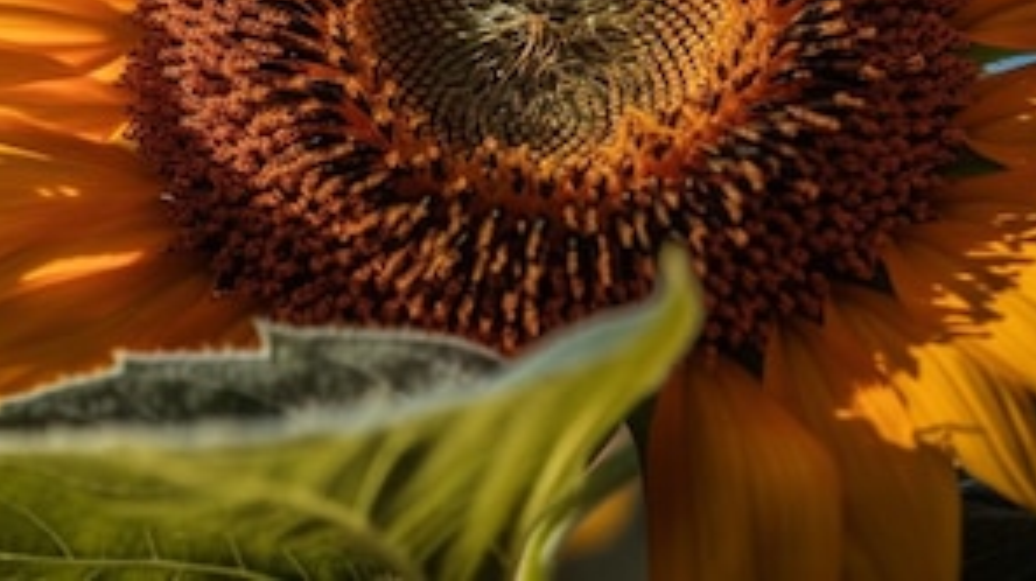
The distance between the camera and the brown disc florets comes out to 0.587 m.
